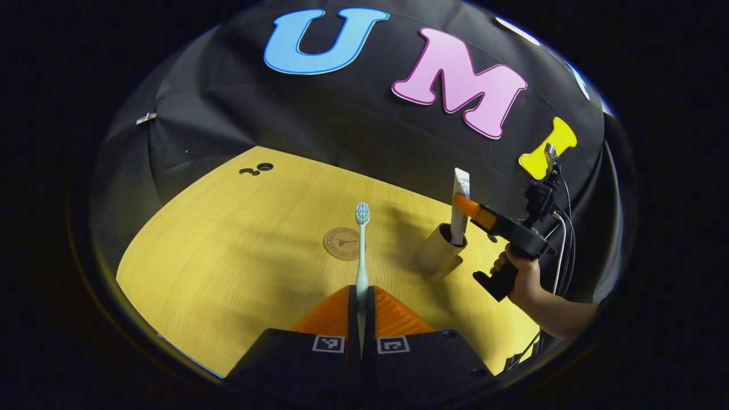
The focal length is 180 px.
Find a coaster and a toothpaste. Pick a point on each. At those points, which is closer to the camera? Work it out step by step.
Coaster: at (343, 237), depth ≈ 37.7 cm
Toothpaste: at (457, 224), depth ≈ 30.2 cm
Compare the depths: 30.2 < 37.7
Answer: toothpaste
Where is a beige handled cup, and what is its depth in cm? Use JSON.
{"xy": [439, 259], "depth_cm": 32.8}
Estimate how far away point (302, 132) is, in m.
0.491
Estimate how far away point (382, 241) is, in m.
0.400
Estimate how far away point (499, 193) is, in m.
0.546
